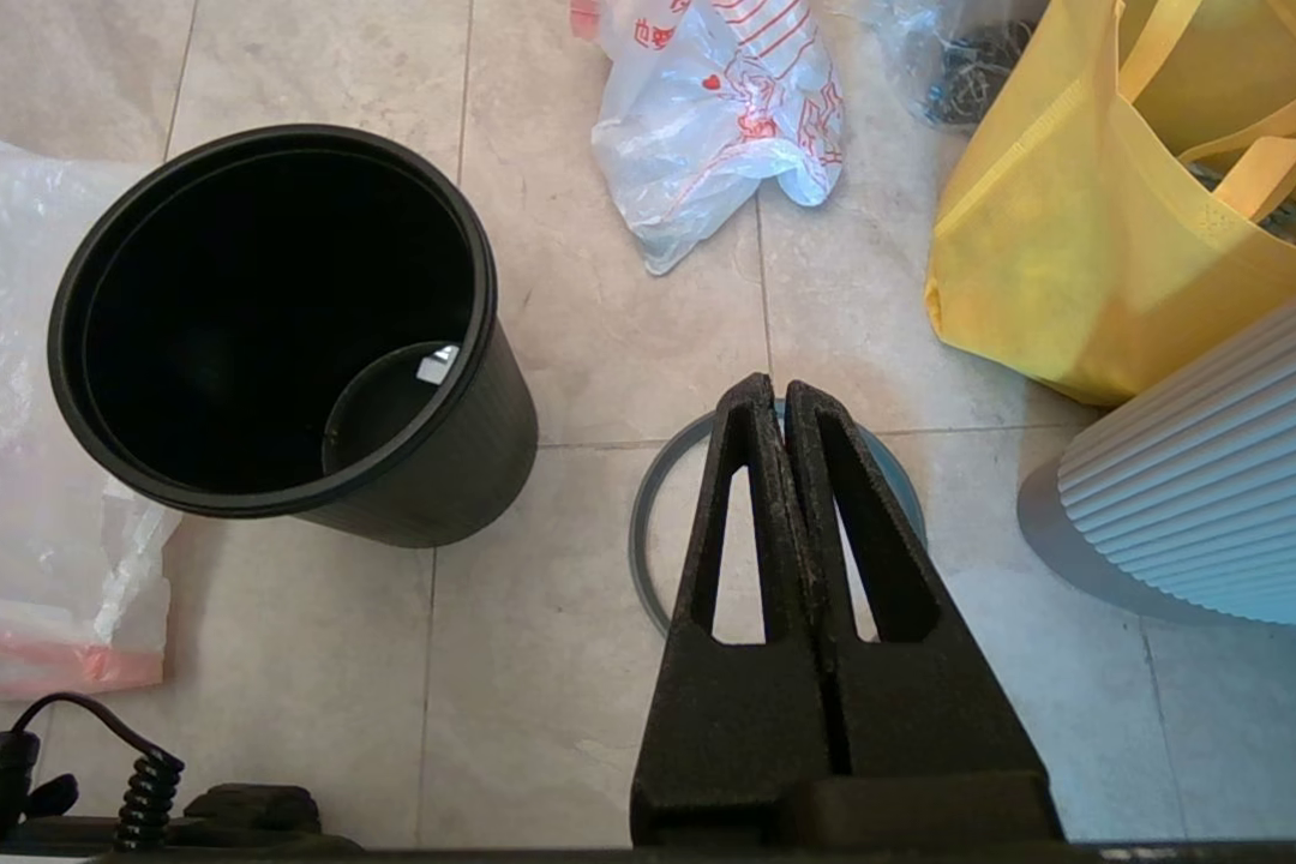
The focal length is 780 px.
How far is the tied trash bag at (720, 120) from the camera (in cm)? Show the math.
Actual size ~ 23.9 cm
Edges: (592, 141), (841, 101)
Apparent size = sqrt((841 - 592)**2 + (141 - 101)**2) = 252 px
Depth = focal length * actual size / apparent size = 780 * 23.9 / 252 = 74.0 cm
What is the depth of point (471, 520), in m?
0.625
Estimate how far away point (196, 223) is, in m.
0.503
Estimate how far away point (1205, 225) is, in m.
0.430
